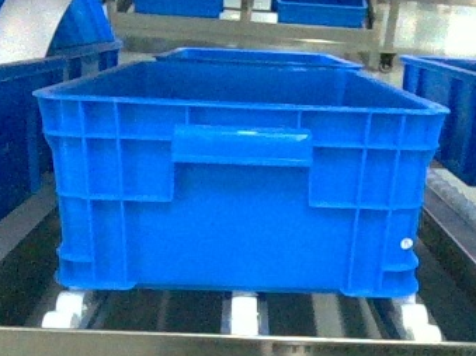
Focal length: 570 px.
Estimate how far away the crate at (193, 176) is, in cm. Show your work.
Real span ≈ 28.4 cm
Edge pixels: (56, 173), (422, 182)
Apparent span = √((422 - 56)² + (182 - 173)²) = 366 px
Depth = focal length · real span / apparent span = 570 · 28.4 / 366 = 44.2 cm
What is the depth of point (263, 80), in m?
0.819
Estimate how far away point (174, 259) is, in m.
0.466
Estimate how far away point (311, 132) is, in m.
0.412
